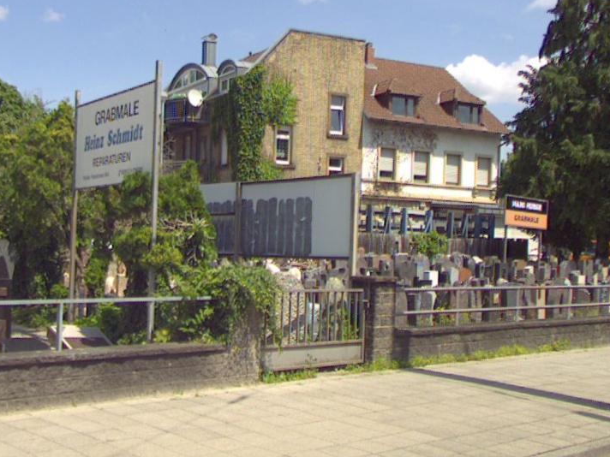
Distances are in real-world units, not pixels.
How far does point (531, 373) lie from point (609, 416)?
2.12 metres

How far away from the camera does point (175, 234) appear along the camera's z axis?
350 inches

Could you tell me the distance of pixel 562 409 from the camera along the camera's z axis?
822 cm

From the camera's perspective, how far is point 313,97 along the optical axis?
4413cm

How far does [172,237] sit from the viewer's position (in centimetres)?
873

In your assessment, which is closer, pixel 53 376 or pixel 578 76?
pixel 53 376

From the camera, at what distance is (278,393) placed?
7.88 m

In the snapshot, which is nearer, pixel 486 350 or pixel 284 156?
pixel 486 350

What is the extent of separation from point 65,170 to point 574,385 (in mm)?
6421

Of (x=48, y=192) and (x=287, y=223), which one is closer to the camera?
(x=48, y=192)

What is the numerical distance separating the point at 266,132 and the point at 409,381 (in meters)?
34.2

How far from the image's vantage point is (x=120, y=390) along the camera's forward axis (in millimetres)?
7192

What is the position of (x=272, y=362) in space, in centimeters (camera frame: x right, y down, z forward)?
(-34, 133, 879)

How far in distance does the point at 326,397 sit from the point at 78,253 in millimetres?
5080

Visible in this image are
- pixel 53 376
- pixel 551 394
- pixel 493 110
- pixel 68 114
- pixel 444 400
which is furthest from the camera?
pixel 493 110

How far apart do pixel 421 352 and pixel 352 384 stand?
2.01 m

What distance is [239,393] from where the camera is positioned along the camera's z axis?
7816 mm

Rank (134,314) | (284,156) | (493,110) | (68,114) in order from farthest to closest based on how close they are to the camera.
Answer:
(493,110) → (284,156) → (68,114) → (134,314)

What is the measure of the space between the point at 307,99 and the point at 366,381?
3596 cm

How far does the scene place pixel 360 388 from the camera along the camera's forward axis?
8.46 meters

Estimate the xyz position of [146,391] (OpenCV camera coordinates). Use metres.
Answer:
(-1.40, 1.40, 7.41)

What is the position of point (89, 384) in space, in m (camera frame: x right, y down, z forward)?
(-1.81, 1.27, 6.93)

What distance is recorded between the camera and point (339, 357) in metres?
9.66
